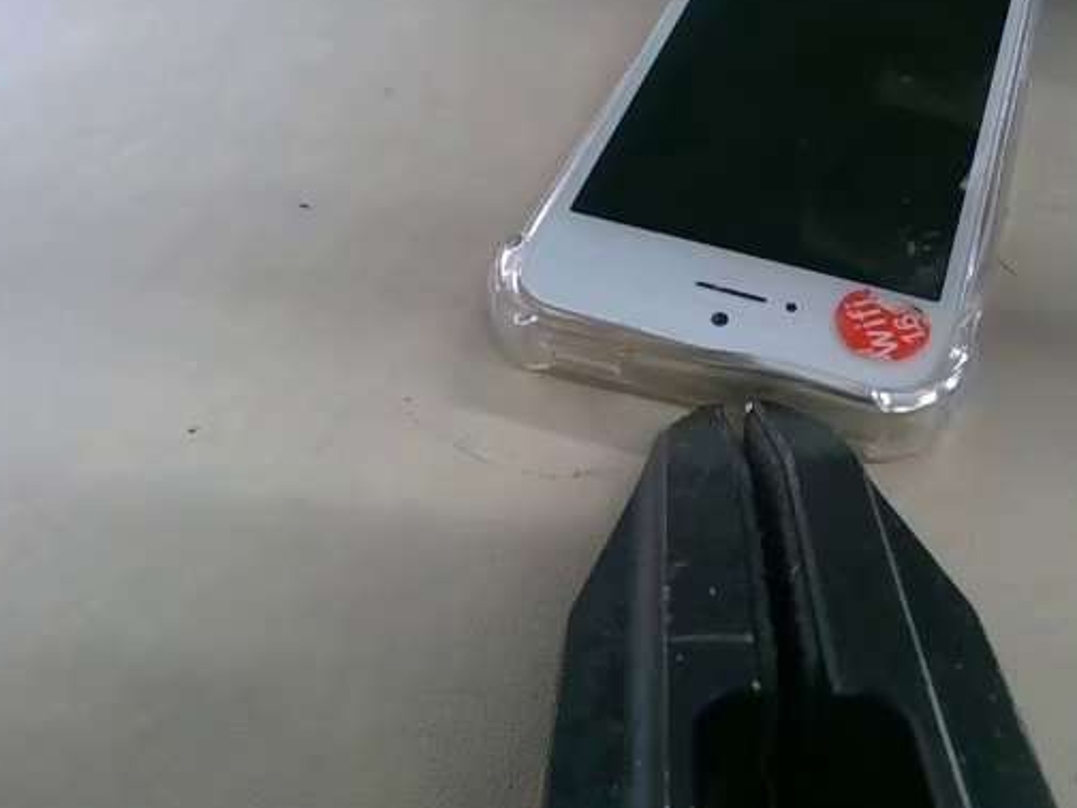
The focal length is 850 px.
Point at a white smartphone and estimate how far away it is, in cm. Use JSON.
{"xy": [778, 191], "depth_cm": 11.2}
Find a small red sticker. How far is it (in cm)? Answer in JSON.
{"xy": [879, 325], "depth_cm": 9.9}
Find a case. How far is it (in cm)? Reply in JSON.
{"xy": [887, 422], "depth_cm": 9.5}
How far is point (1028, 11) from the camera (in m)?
0.13
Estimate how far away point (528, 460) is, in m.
0.10
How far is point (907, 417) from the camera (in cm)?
9.4
